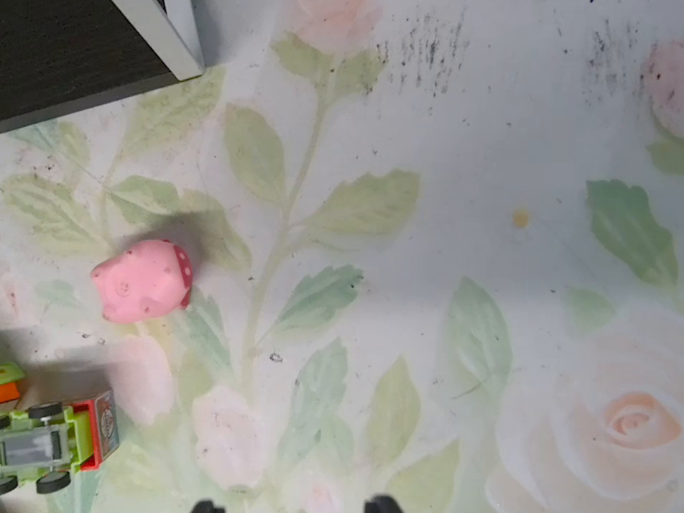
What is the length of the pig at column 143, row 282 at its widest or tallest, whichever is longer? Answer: 0.042 m
